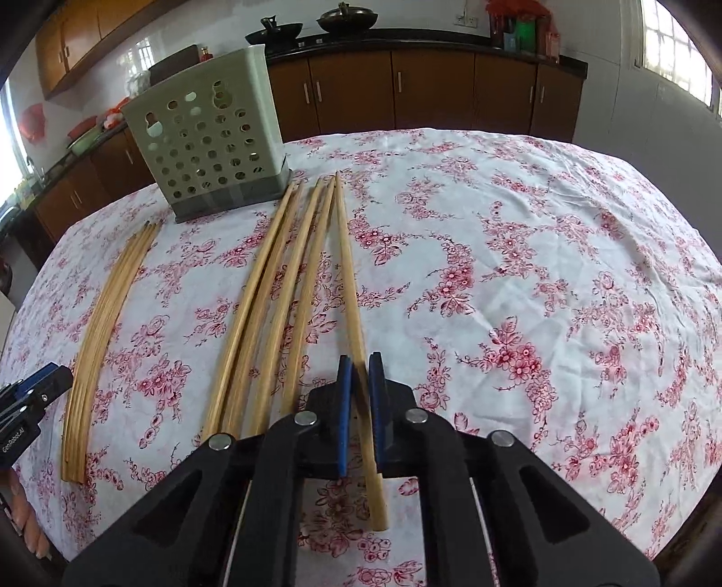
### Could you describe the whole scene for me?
A table covered in a white cloth with red flowers stands in a kitchen with dark wooden cabinets and a black countertop. Light wooden sticks lie on the cloth in two groups, with a greenish-grey perforated basket behind them. The black jaws of a gripper reach in from the bottom, and part of another device and some fingertips show at the left edge.

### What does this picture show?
A black robotic gripper reaches over a table with a floral cloth, where several thin wooden sticks lie near a perforated basket in a kitchen.

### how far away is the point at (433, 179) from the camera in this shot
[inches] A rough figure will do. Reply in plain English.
Depth: 9 inches.

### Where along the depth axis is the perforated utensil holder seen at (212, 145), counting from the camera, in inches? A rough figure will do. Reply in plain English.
Approximately 7 inches.

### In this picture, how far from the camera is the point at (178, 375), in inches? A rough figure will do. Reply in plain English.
5 inches from the camera.

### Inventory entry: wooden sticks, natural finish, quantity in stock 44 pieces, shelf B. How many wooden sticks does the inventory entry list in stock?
The entry lists 44 pieces in stock.

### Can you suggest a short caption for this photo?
Gripper over wooden sticks

